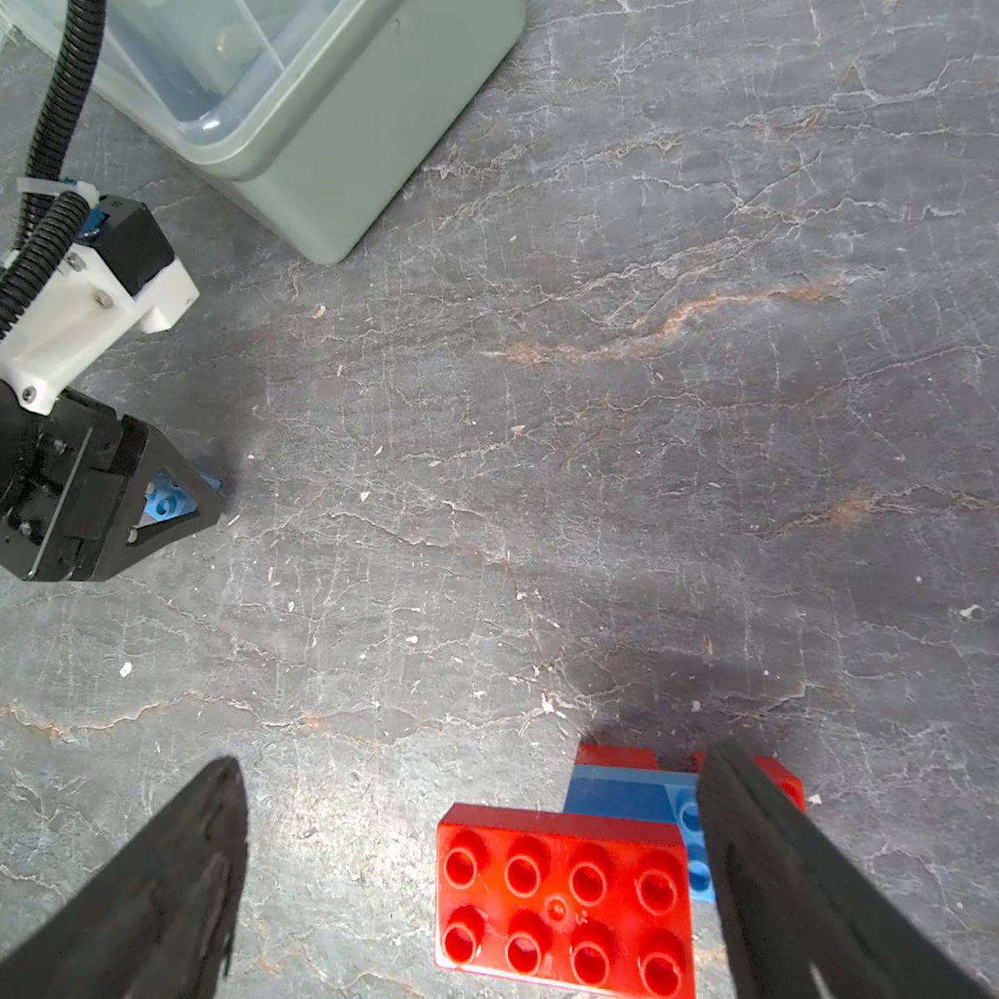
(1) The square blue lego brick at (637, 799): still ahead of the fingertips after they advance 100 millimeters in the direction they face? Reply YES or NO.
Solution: NO
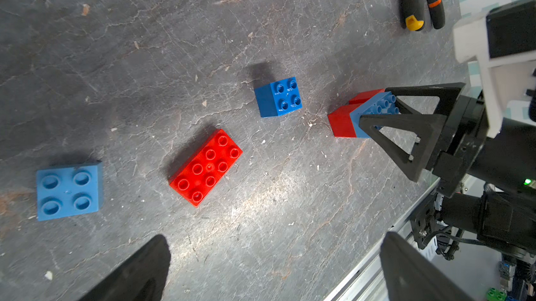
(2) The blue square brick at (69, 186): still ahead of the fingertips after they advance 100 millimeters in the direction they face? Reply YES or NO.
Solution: NO
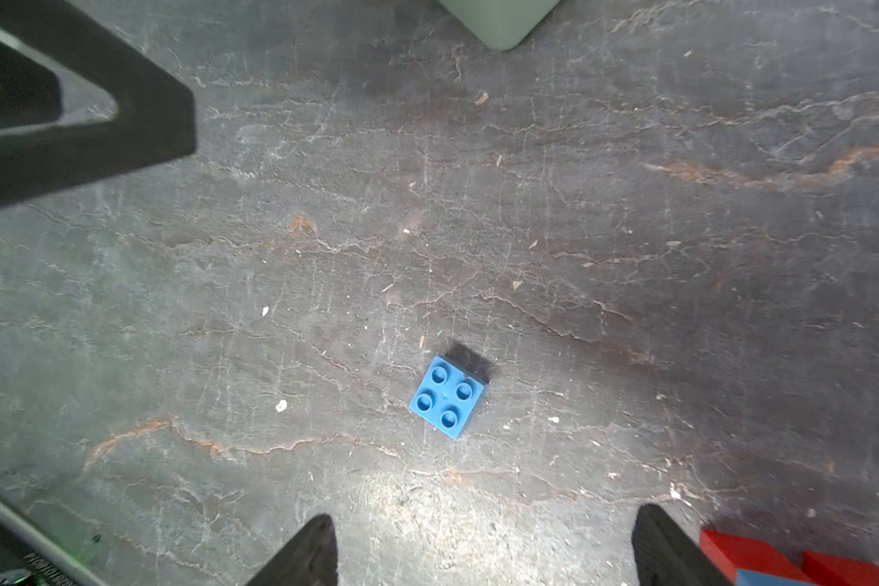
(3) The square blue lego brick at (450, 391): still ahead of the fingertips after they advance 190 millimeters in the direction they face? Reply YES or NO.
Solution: NO
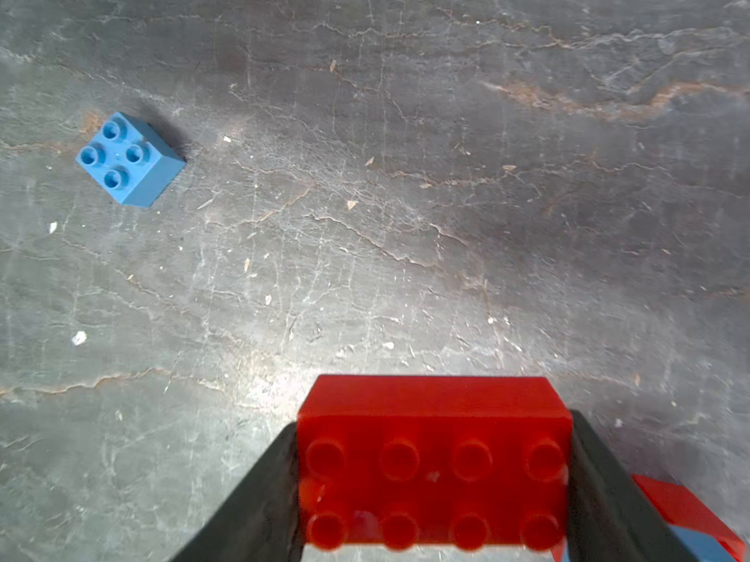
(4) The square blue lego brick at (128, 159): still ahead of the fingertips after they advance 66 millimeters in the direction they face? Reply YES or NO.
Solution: YES
